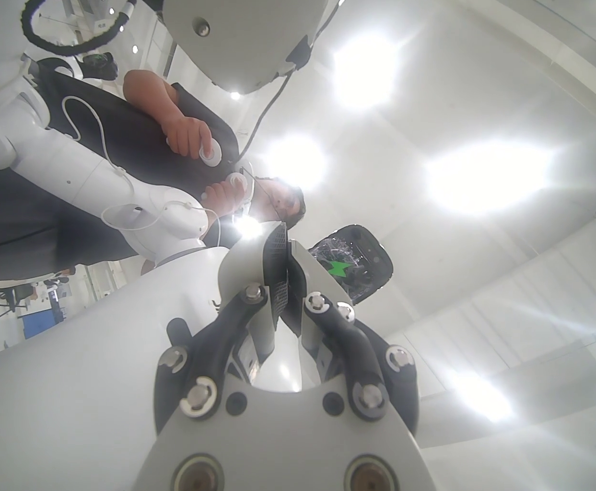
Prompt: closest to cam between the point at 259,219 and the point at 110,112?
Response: the point at 110,112

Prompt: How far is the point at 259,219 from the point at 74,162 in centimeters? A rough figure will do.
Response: about 61 cm

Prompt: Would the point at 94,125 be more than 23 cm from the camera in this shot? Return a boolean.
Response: true

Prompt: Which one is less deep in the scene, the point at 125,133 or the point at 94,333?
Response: the point at 94,333

